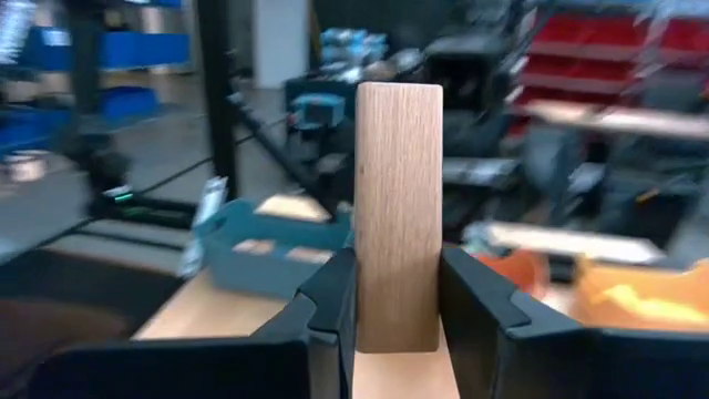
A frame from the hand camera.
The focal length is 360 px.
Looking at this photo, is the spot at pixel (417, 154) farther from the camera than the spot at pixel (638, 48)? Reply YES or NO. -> NO
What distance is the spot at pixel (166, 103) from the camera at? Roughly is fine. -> about 4.2 metres
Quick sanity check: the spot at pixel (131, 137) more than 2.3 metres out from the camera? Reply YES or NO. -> YES
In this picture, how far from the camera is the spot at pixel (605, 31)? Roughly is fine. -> about 3.5 metres
